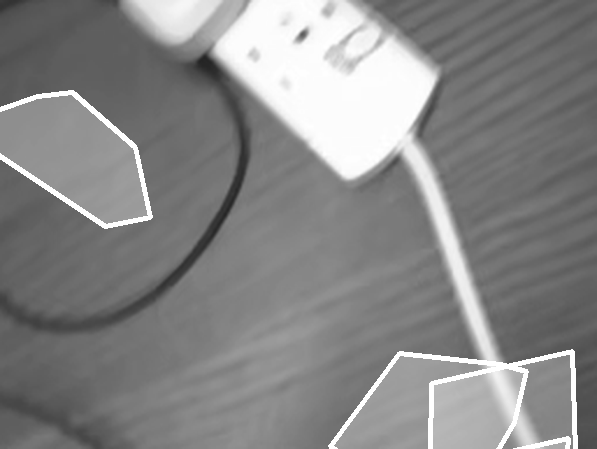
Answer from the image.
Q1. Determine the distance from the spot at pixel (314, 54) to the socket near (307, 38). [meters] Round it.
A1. About 0.01 m

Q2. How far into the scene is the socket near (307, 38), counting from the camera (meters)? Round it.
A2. About 0.38 m

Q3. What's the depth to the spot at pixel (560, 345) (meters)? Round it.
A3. About 0.37 m

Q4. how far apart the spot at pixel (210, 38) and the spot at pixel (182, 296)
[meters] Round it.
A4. About 0.13 m

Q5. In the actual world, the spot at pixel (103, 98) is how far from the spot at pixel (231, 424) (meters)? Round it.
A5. About 0.19 m

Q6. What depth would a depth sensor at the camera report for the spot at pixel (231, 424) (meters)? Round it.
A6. About 0.38 m

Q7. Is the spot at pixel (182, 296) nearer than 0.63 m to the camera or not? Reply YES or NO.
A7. YES

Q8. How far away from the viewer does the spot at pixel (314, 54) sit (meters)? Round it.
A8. About 0.38 m

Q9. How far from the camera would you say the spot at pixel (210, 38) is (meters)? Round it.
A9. About 0.38 m

